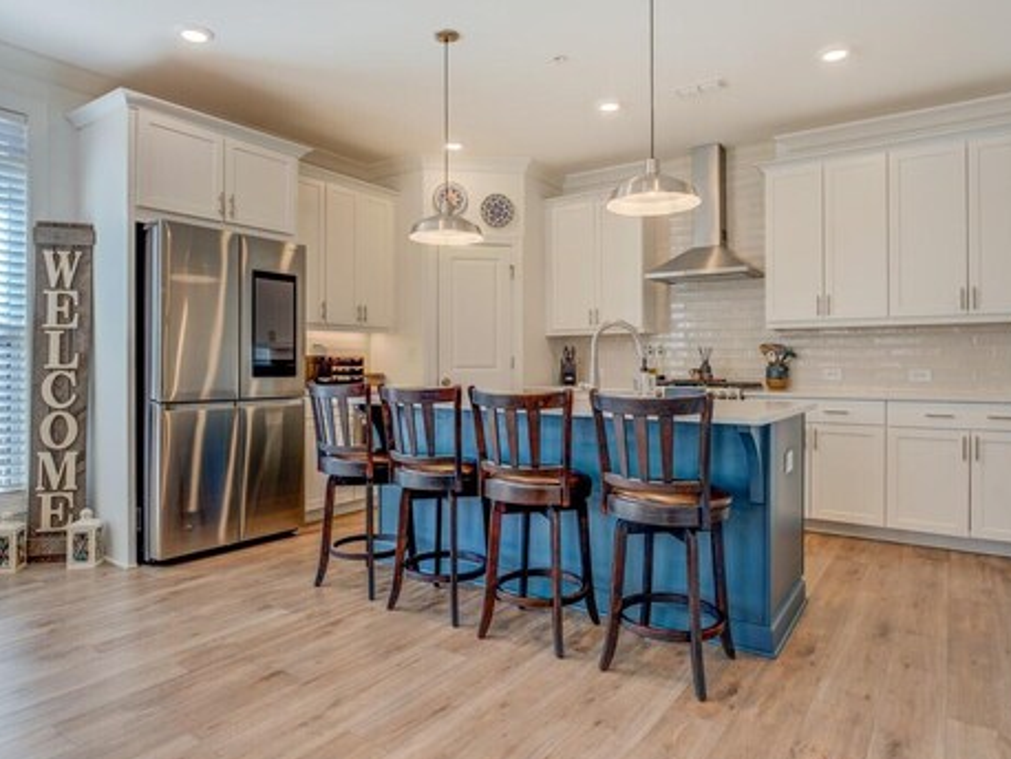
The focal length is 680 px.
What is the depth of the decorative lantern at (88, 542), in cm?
378.1
